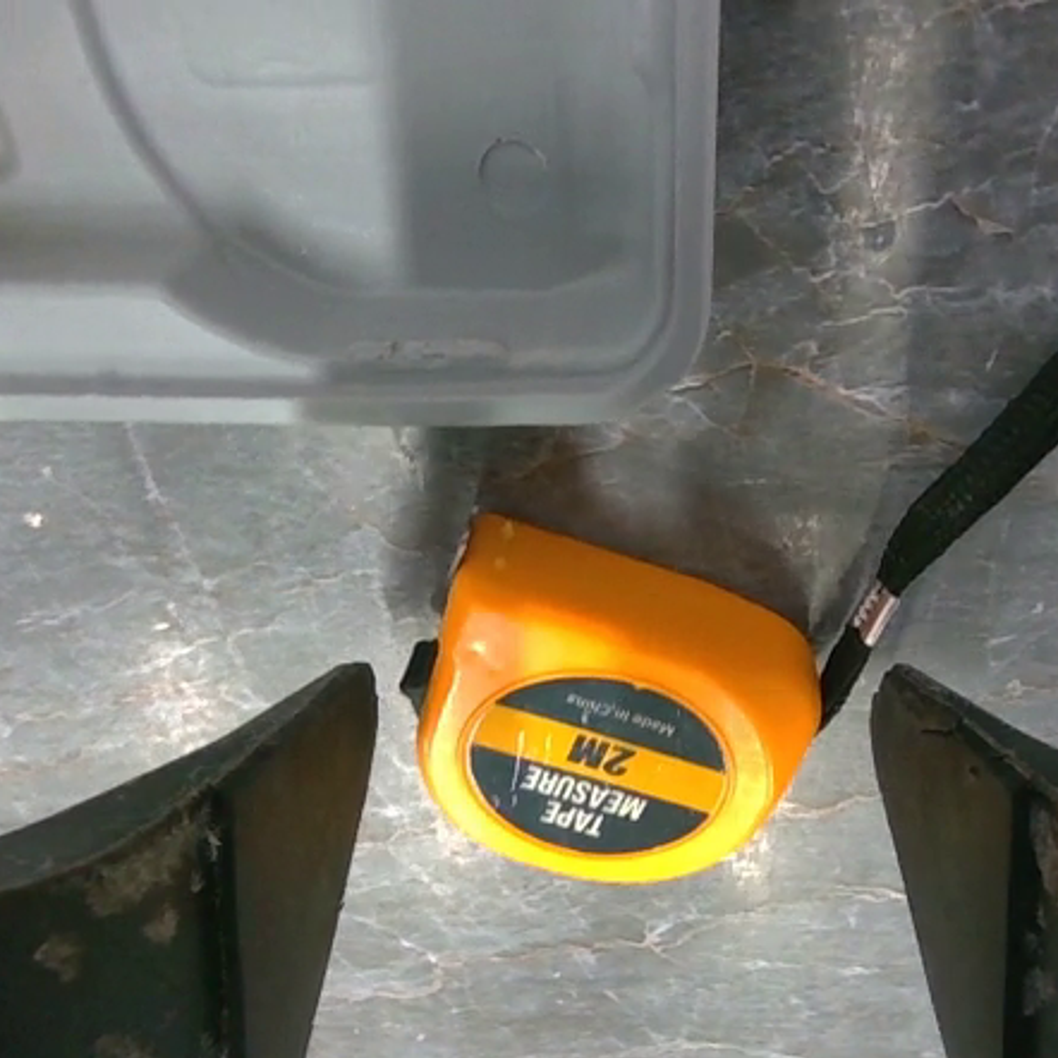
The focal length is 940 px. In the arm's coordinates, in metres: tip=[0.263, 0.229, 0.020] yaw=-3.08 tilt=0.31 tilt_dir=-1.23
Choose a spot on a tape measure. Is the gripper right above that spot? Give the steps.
Tape measure: at (621, 712)
Where the gripper would land: (621, 688)
Error right in the image ≈ 0.000 m
Error up in the image ≈ 0.003 m
Image right, in the arm's axes = (cos(yaw), sin(yaw)) = (cos(-3.08), sin(-3.08)) = (-0.998, -0.062)
Image up, in the arm's axes = (-sin(yaw), cos(yaw)) = (0.062, -0.998)
Move = error right × image right + error up × image up = 0.000 × (-0.998, -0.062) + 0.003 × (0.062, -0.998) = (0.000, -0.003) m
Goal = tip + move = (0.263, 0.229) + (0.000, -0.003) = (0.263, 0.226) m
Distance to move = √(0.000² + (-0.003)²) = 0.003 m
Lined up (within 0.02 m)? 0.003 < 0.02, so yes
